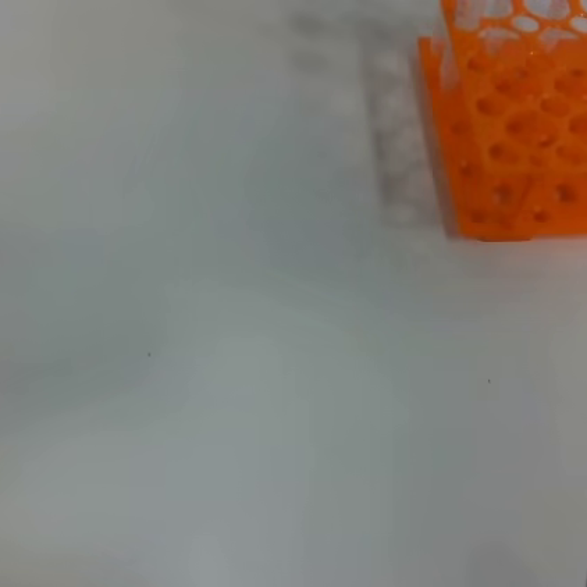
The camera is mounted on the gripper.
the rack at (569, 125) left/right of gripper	right
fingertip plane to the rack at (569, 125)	34.0 cm
